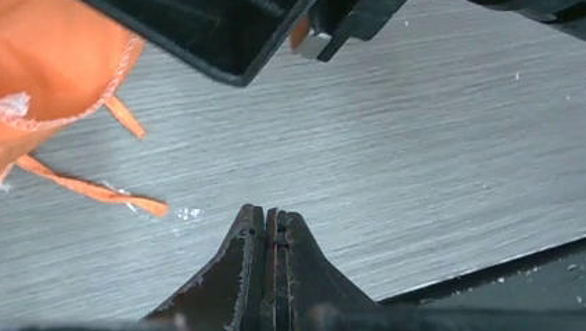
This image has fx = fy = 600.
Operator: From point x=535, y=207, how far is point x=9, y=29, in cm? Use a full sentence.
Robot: The 3D distance between point x=535, y=207 and point x=9, y=29 comes to 37.1 cm.
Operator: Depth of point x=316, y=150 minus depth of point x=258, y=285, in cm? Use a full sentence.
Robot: The front-to-back separation from point x=258, y=285 back to point x=316, y=150 is 26.6 cm.
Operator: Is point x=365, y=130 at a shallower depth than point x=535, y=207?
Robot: Yep.
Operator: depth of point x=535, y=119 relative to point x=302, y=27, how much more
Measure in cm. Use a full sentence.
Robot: Seen from the camera, point x=535, y=119 lies further off than point x=302, y=27 by about 28.1 cm.
